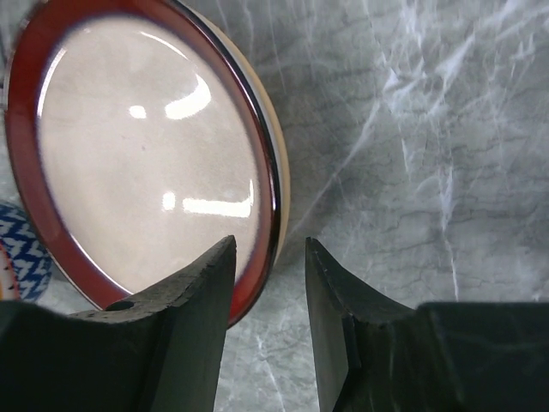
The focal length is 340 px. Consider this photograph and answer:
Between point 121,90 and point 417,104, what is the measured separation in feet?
0.545

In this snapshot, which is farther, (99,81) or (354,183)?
(99,81)

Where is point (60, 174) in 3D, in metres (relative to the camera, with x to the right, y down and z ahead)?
(-0.155, -0.021, 0.236)

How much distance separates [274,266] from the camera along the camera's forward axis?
8.50 inches

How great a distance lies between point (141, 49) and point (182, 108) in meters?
0.038

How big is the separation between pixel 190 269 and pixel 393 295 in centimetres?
12.9

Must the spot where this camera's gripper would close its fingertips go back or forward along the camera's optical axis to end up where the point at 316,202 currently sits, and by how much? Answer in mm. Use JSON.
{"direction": "forward", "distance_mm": 44}

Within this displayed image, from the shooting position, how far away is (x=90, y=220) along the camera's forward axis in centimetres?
24.0

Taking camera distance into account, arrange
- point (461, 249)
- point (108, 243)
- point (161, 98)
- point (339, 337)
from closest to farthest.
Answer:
point (339, 337) < point (461, 249) < point (161, 98) < point (108, 243)

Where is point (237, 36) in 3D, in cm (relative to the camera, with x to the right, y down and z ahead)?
(-2.4, -9.3, 18.6)

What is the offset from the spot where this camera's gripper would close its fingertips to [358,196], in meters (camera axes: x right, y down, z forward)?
(0.047, -0.023, 0.033)

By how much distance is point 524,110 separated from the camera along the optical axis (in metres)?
0.143

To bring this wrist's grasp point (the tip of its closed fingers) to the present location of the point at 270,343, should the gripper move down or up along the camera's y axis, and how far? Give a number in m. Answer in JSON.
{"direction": "down", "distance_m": 0.079}

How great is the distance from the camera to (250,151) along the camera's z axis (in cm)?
18.1

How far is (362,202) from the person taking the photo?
18.2 centimetres

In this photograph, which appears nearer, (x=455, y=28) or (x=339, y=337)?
(x=339, y=337)

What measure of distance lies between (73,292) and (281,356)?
21.6cm

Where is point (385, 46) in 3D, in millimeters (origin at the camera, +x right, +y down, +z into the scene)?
(49, -74, 158)

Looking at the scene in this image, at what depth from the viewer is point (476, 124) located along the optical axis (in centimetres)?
15.1

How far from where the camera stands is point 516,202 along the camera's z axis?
15.3 centimetres

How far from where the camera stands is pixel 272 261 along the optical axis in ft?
0.558

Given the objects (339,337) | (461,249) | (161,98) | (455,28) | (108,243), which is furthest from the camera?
(108,243)

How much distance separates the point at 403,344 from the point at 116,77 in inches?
8.40

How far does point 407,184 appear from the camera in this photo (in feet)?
0.559

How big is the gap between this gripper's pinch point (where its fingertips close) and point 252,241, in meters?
0.047

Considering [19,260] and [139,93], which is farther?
[19,260]

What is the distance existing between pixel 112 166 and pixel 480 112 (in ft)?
0.704
